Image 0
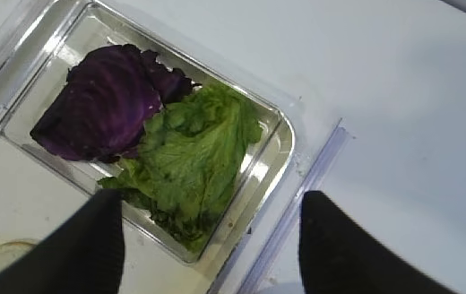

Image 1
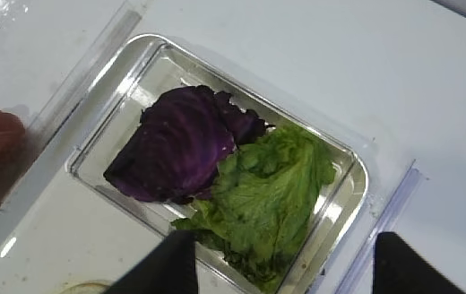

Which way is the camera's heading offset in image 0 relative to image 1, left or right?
right

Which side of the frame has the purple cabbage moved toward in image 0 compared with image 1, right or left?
left

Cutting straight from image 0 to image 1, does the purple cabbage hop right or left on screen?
right

